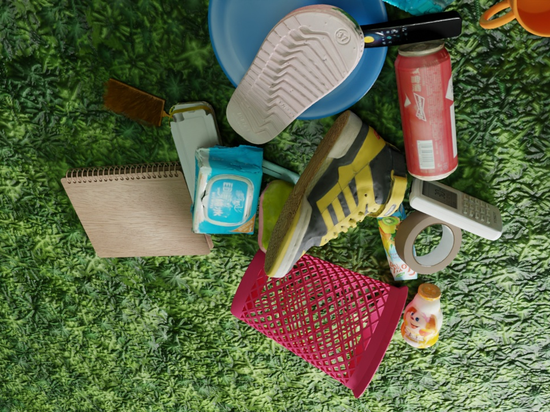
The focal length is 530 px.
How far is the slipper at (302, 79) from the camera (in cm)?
63.5
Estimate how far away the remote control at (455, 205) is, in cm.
72.7
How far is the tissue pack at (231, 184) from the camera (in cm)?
74.0
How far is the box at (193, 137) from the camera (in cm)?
77.5
